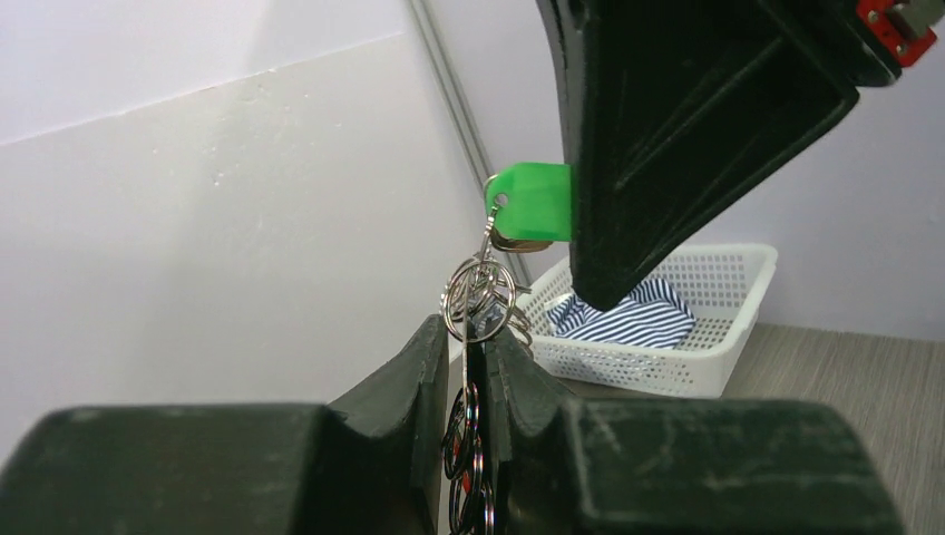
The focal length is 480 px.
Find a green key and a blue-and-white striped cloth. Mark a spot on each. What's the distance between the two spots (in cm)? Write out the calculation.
Green key: pixel (533, 184), depth ≈ 13.2 cm
Blue-and-white striped cloth: pixel (651, 320), depth ≈ 72.6 cm
Gap across the image ≈ 27.2 cm
Depth gap = 72.6 − 13.2 = 59.4 cm
Straight-line distance = √(gap across the image² + depth gap²) = √(27.2² + 59.4²) = 65.3 cm
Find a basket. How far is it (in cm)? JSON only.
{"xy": [717, 273], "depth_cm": 71.1}
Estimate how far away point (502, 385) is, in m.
0.091
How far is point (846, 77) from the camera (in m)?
0.106
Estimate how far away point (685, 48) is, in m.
0.111
